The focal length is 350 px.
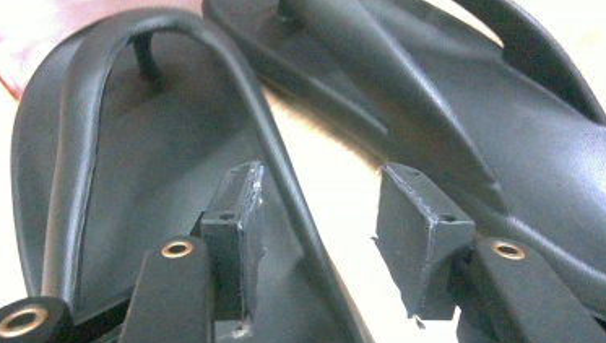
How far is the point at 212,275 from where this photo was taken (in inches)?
2.84

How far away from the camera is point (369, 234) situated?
167 millimetres

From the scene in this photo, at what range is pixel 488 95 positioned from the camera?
21.6cm

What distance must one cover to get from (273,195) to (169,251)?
0.329 ft

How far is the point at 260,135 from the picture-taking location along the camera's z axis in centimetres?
18.3

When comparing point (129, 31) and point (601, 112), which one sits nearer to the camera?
point (129, 31)

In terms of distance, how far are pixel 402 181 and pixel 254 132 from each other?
109mm

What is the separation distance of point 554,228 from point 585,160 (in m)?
0.048

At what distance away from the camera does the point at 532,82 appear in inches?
8.76

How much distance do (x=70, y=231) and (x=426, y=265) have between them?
10.8 centimetres

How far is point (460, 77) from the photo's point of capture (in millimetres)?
225

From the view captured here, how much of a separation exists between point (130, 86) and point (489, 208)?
0.198 meters

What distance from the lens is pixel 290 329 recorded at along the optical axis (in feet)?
0.462

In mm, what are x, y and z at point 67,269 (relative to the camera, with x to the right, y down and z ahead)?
(-72, 30, 104)

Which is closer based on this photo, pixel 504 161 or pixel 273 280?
pixel 273 280

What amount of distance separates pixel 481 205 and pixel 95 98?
0.562 feet

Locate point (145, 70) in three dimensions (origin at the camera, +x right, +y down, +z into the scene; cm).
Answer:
(-9.0, -5.7, 19.9)

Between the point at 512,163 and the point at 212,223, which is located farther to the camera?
the point at 512,163

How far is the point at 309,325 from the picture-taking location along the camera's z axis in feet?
0.465

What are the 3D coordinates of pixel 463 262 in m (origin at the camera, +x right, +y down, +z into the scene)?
(0.034, 0.019, 0.074)

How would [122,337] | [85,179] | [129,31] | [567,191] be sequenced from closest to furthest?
[122,337] < [85,179] < [129,31] < [567,191]

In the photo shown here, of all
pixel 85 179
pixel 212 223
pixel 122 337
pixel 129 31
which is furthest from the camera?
pixel 129 31

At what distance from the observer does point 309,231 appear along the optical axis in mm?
163
